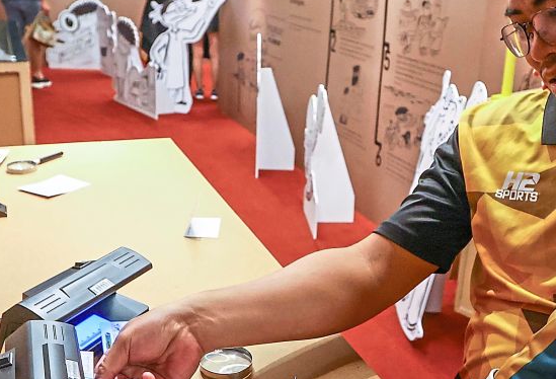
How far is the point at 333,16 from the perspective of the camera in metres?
4.98

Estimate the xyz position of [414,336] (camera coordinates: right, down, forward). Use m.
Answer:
(0.59, 0.64, 3.06)

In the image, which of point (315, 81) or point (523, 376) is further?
point (315, 81)

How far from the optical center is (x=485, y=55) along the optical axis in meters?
3.33

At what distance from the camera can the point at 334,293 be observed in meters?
1.33

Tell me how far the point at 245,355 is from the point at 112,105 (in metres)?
6.64

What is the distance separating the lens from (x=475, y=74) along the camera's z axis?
3403mm

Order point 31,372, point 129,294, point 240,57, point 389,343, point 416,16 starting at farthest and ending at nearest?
1. point 240,57
2. point 416,16
3. point 389,343
4. point 129,294
5. point 31,372

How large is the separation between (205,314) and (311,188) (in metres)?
2.94

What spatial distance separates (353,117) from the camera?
4.68 meters

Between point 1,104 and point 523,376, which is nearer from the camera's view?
point 523,376

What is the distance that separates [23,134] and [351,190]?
205 cm

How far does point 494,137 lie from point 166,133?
5445 millimetres

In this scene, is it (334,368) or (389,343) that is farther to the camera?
(389,343)

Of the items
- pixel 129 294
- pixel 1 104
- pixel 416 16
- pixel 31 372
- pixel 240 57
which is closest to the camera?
pixel 31 372

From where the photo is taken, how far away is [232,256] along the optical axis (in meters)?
1.69

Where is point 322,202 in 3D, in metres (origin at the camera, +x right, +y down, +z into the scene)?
(0.26, 0.08, 4.17)

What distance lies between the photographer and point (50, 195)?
6.85 ft

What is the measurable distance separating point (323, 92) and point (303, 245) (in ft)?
2.80

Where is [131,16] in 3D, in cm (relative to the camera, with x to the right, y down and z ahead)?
(-209, -246, 1081)

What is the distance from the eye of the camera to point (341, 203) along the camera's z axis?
422cm

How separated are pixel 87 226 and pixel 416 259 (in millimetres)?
877

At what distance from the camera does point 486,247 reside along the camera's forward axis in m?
1.30
